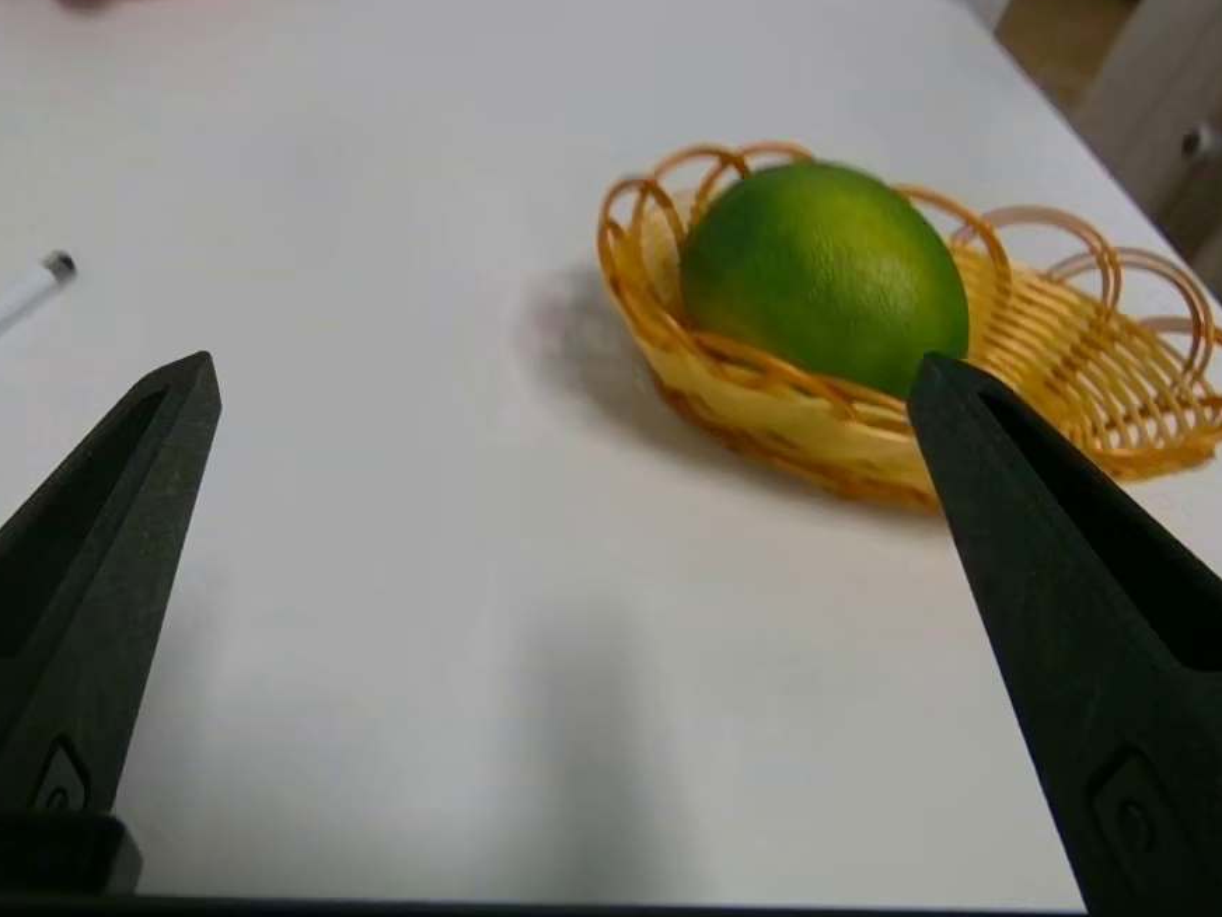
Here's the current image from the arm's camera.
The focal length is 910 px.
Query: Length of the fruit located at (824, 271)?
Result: Roughly 7.9 cm
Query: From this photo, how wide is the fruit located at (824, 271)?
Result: Roughly 5.6 cm
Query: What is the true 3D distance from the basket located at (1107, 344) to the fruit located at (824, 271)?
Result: Roughly 8.7 cm
